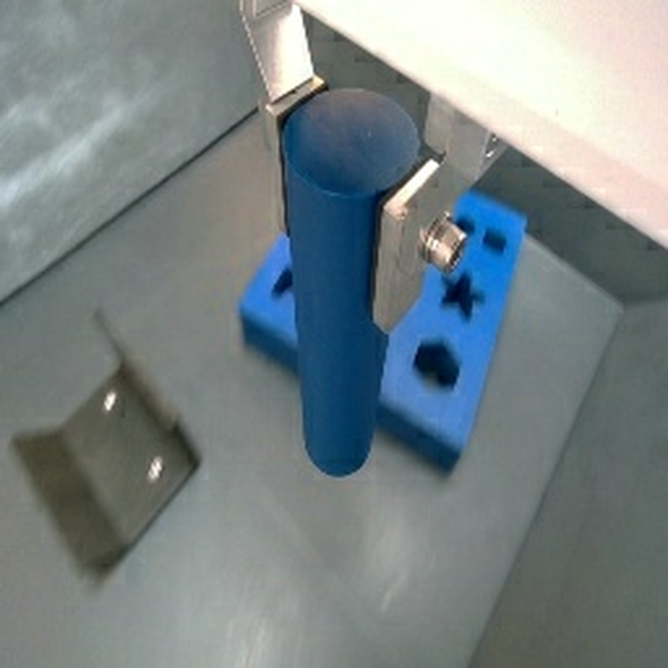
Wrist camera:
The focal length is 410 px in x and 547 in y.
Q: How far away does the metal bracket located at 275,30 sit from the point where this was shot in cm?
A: 11.8 centimeters
